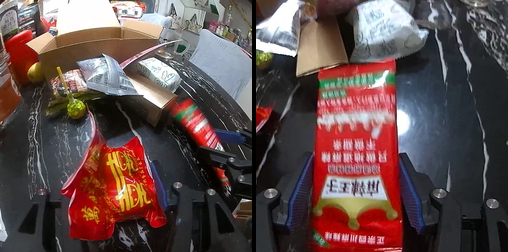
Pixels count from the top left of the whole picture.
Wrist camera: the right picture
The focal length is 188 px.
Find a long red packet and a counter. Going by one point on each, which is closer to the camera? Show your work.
Long red packet: pixel (357, 157), depth ≈ 10.7 cm
Counter: pixel (496, 87), depth ≈ 14.8 cm
Compare the depths: 10.7 < 14.8
Closer to the camera: long red packet
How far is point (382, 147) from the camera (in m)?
0.108
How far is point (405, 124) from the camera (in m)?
0.145
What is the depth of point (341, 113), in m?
0.121
